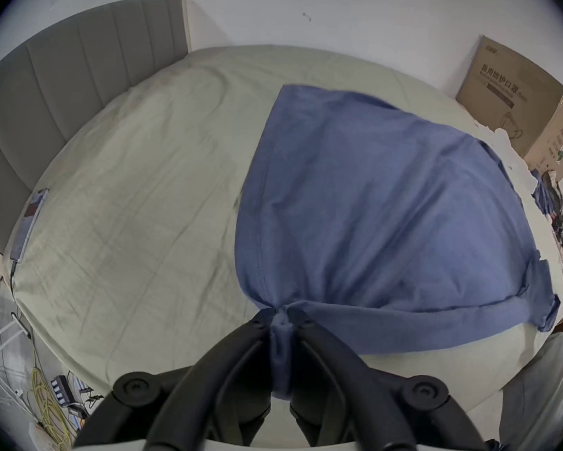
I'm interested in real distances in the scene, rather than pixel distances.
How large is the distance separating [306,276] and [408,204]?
5.61 inches

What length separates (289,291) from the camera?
0.479 feet

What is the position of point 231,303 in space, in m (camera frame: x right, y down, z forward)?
(-0.038, 0.059, 0.139)

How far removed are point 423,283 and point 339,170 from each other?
15.2 centimetres

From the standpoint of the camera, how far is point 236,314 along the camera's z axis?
135 mm

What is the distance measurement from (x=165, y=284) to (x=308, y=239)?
13.0cm

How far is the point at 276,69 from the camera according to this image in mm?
415

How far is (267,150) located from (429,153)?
0.823 feet

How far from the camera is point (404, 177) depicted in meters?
0.21

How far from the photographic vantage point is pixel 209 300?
139mm

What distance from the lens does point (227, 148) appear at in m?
0.23

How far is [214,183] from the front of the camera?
0.657 feet

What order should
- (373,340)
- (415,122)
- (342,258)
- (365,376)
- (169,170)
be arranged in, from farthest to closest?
(415,122)
(169,170)
(342,258)
(373,340)
(365,376)

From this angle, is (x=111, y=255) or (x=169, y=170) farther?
(x=169, y=170)

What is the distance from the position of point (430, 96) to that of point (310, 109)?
0.65 metres

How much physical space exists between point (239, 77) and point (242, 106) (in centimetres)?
16.7

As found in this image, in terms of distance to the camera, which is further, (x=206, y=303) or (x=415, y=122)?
(x=415, y=122)

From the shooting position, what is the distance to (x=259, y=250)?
162mm

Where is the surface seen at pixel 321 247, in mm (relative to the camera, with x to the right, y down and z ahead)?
(35, 20, 170)

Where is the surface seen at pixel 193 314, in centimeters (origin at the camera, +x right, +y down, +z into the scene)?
(-6.7, 6.8, 13.2)

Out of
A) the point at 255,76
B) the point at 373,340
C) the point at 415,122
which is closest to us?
the point at 373,340

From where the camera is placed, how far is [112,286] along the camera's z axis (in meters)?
0.13

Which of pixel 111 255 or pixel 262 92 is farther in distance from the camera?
pixel 262 92
